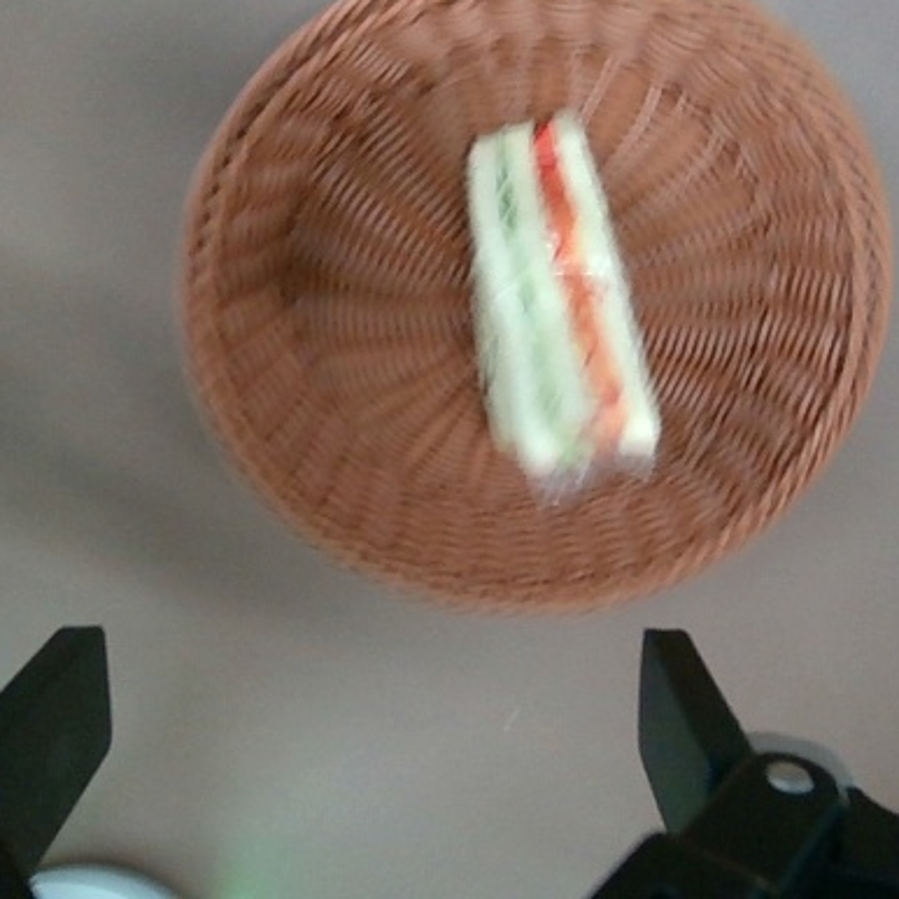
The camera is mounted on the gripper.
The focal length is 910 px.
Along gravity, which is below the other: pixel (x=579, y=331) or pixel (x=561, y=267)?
pixel (x=561, y=267)
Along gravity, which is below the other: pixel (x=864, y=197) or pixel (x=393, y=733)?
pixel (x=393, y=733)
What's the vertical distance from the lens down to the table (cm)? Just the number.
40.6
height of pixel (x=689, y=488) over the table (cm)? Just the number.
3.0
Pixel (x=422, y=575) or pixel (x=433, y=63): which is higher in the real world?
pixel (x=422, y=575)
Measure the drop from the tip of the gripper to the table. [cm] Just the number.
27.6
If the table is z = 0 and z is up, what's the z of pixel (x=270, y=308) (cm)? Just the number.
2.3
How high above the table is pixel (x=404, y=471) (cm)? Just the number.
1.9
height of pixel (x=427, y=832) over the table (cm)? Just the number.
0.0
